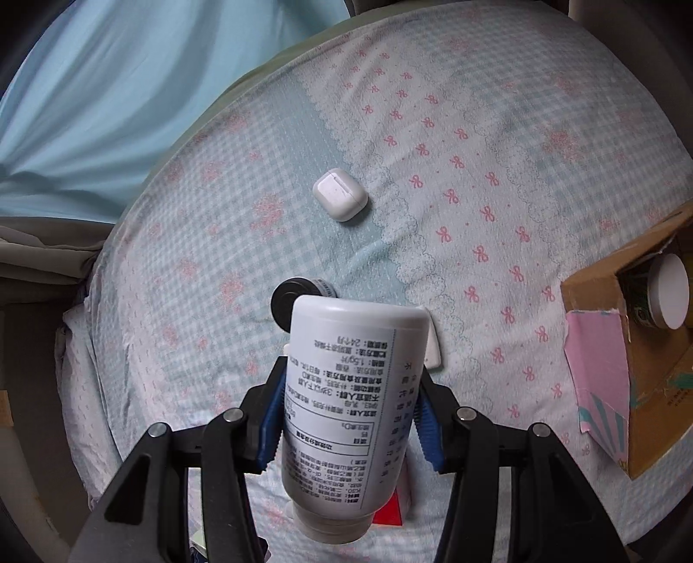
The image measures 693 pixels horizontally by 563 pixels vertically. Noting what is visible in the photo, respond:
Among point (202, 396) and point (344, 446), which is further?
point (202, 396)

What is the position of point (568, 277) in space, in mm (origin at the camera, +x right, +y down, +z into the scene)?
(200, -16, 178)

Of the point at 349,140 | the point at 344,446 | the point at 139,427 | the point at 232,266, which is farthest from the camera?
the point at 139,427

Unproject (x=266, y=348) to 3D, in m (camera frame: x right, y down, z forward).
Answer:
(-0.094, 0.062, 0.295)

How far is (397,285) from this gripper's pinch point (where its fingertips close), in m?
0.13

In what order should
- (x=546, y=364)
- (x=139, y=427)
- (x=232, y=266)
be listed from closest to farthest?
(x=546, y=364)
(x=232, y=266)
(x=139, y=427)

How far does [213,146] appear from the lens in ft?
1.16

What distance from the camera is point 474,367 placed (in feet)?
0.69

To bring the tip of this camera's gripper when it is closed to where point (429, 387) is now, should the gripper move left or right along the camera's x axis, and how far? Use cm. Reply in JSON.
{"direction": "right", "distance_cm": 2.9}

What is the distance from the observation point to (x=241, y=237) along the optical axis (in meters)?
0.32

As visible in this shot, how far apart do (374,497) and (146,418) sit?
0.58m

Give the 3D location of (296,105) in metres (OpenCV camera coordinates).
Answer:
(-0.071, -0.265, 0.297)

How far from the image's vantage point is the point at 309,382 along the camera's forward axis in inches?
3.12

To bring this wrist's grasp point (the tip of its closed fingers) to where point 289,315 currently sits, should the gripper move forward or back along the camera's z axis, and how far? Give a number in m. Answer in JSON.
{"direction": "forward", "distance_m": 0.110}

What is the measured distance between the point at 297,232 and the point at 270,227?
3.9 centimetres

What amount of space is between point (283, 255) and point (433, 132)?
21.3 cm

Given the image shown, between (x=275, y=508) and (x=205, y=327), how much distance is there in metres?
0.29

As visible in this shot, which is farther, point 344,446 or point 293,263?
point 293,263

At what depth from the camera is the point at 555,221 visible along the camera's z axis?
185 millimetres

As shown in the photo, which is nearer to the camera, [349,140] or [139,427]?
[349,140]

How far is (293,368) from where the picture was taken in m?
0.09

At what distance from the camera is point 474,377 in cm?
21.0

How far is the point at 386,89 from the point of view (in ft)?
0.83

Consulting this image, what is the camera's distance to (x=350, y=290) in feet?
0.85

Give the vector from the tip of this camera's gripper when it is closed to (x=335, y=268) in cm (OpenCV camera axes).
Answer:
(-1.3, -6.4, 13.7)

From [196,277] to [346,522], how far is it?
36.8cm

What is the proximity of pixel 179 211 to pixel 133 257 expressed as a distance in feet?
0.64
